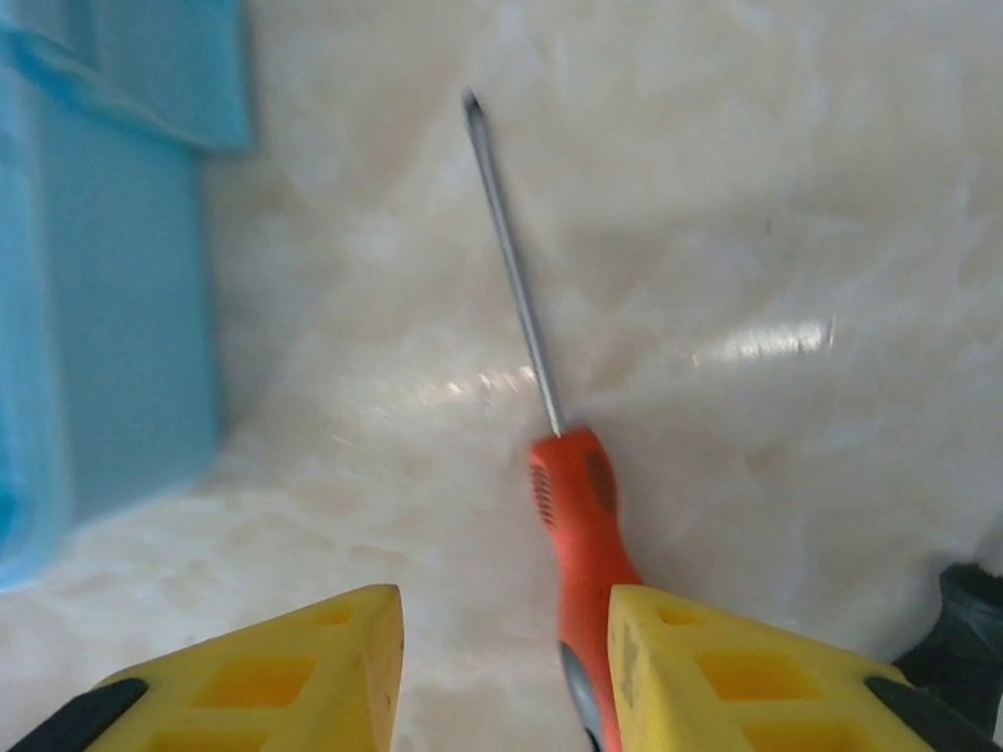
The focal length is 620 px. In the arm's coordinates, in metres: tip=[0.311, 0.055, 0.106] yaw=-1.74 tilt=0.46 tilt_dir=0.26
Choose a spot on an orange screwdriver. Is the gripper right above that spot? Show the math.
Orange screwdriver: pixel (583, 517)
Where the gripper would land: (557, 506)
Gap right in the picture ≈ 0.007 m
Gap up in the picture ≈ -0.003 m
Picture right, in the arm's axes = (cos(yaw), sin(yaw)) = (cos(-1.74), sin(-1.74)) = (-0.168, -0.986)
Picture up, in the arm's axes = (-sin(yaw), cos(yaw)) = (0.986, -0.168)
Move = gap right × picture right + gap up × picture up = 0.007 × (-0.168, -0.986) + (-0.003) × (0.986, -0.168) = (-0.004, -0.006) m
Target = tip + move = (0.311, 0.055) + (-0.004, -0.006) = (0.307, 0.049) m
Distance to move = √((-0.004)² + (-0.006)²) = 0.007 m
Lined up (within 0.02 m)? 0.007 < 0.02, so yes
